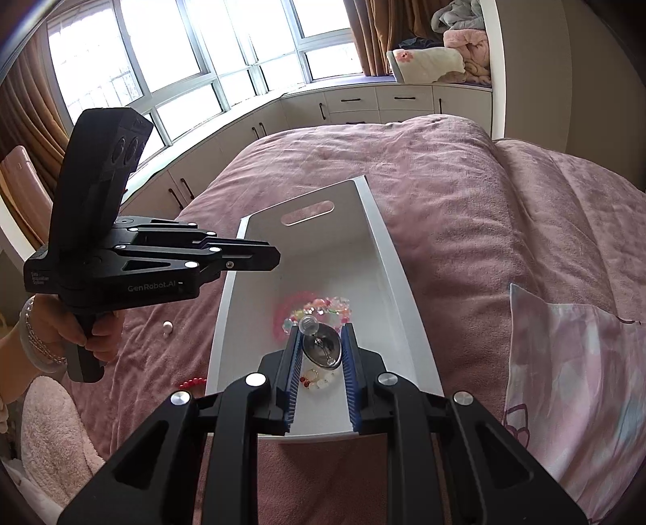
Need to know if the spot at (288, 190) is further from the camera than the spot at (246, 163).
no
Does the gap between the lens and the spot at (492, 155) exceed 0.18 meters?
yes
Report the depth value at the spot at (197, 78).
1.365 meters
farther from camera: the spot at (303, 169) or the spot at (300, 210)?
the spot at (303, 169)
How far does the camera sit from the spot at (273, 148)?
0.690 meters
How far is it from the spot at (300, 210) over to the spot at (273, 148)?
0.442 meters
